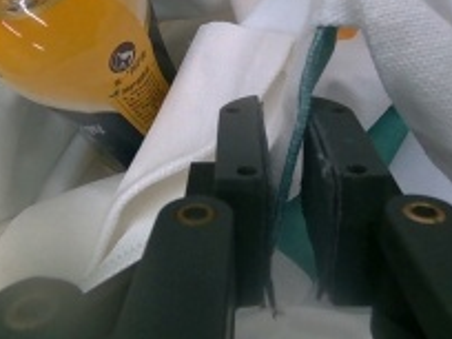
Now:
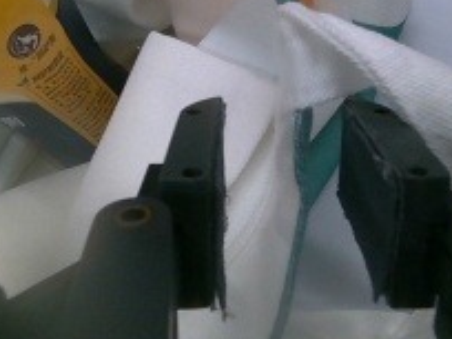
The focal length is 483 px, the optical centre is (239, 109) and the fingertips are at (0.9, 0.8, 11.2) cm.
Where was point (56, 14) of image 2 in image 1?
[148, 32]
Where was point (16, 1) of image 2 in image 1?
[120, 21]
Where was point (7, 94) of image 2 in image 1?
[98, 104]
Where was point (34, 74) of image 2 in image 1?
[124, 86]
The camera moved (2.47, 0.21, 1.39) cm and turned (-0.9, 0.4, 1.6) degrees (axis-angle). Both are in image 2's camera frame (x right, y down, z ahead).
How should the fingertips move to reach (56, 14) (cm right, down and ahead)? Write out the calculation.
Same point in image 1: (148, 32)
Lens distortion: small
Corrected for the turn = (148, 32) rotated by (0.9, -0.4, -1.6) degrees = (142, 27)
Disparity in x = 142 - 56 = 86 px
Pixels from centre = 142 - 239 = -97 px
Depth = (focal length * move right - pixels from centre * move ahead) / disparity = (483 * 2.47 - (-97) * 1.39) / 86 = (1193.01 - (-134.83)) / 86 = 1327.84 / 86 = 15.4 cm
Right of the camera = (x - centre x) * depth / focal length = (56 - 239) * 15.4 / 483 = -5.8 cm
Down from the camera = (y - centre y) * depth / focal length = (14 - 109) * 15.4 / 483 = -3.0 cm
Offset = (right, down, depth) - fingertips = (-5.8, -3.0, 15.4) - (0.9, 0.8, 11.2) = (-6.7, -3.8, 4.2) cm
Between the fingers? no
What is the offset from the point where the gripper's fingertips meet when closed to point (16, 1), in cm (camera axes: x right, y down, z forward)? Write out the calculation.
Same point in image 1: (120, 21)
Lens distortion: small
Corrected for the turn = (120, 21) rotated by (0.9, -0.4, -1.6) degrees = (114, 16)
Disparity in x = 114 - 16 = 98 px
Pixels from centre = 114 - 239 = -125 px
Depth = (focal length * move right - pixels from centre * move ahead) / disparity = (483 * 2.47 - (-125) * 1.39) / 98 = (1193.01 - (-173.75)) / 98 = 1366.76 / 98 = 13.9 cm
Right of the camera = (x - centre x) * depth / focal length = (16 - 239) * 13.9 / 483 = -6.4 cm
Down from the camera = (y - centre y) * depth / focal length = (1 - 109) * 13.9 / 483 = -3.1 cm
Offset = (right, down, depth) - fingertips = (-6.4, -3.1, 13.9) - (0.9, 0.8, 11.2) = (-7.3, -3.9, 2.7) cm
Between the fingers? no
